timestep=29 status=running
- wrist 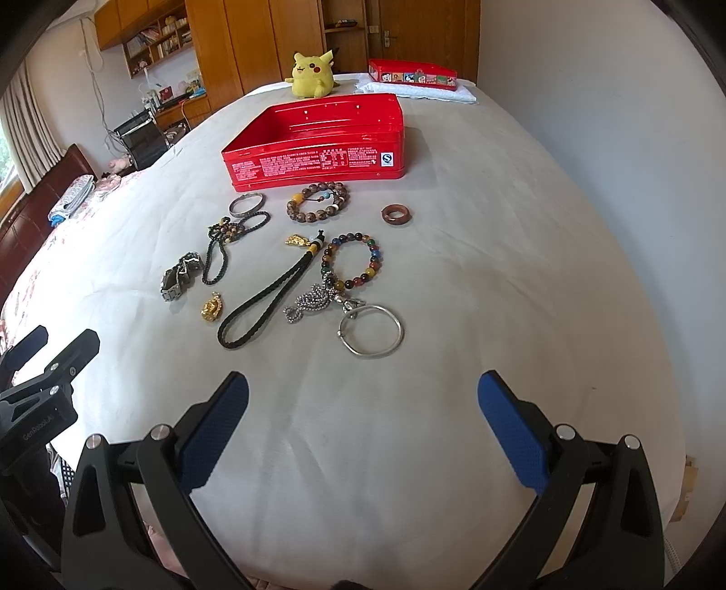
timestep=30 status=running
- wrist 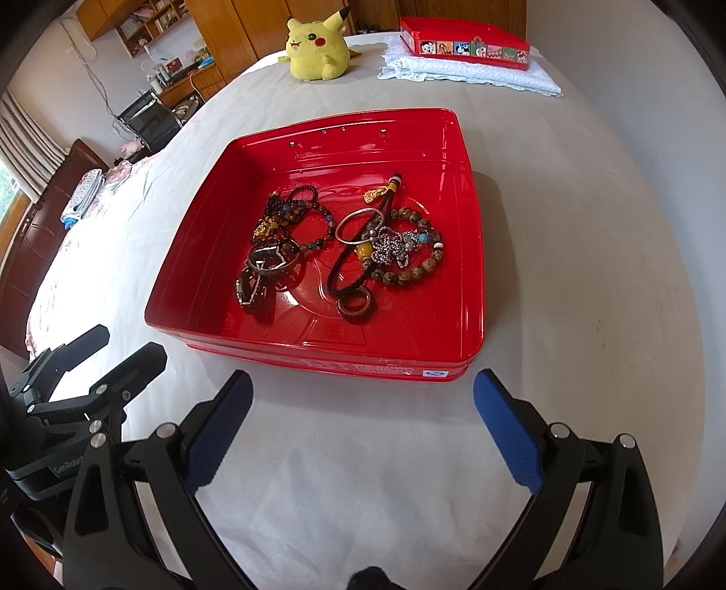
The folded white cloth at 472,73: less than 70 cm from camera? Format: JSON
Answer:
{"estimate": true}
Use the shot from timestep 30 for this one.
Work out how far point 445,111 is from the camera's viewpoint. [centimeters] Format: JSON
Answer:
{"estimate_cm": 21.0}
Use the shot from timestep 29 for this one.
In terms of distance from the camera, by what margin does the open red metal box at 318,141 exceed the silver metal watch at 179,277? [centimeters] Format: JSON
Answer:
{"estimate_cm": 4.8}
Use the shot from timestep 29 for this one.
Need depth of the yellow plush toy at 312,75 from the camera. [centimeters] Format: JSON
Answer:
{"estimate_cm": 59.4}
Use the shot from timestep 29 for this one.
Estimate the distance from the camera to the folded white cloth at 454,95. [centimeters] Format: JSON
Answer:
{"estimate_cm": 60.5}
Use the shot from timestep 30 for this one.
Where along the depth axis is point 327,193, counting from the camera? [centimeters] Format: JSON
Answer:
{"estimate_cm": 28.0}
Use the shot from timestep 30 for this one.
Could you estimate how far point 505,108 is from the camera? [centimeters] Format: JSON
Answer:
{"estimate_cm": 31.2}
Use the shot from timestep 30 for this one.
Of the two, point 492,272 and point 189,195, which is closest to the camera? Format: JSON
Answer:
{"estimate": "point 492,272"}
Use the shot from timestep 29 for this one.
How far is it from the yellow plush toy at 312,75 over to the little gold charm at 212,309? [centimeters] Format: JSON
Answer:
{"estimate_cm": 73.6}
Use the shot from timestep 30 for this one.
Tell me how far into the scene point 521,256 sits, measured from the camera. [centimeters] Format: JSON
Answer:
{"estimate_cm": 21.0}
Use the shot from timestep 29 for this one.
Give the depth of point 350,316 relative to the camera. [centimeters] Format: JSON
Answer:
{"estimate_cm": 22.4}
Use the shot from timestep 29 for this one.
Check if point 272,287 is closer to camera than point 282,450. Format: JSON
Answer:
{"estimate": false}
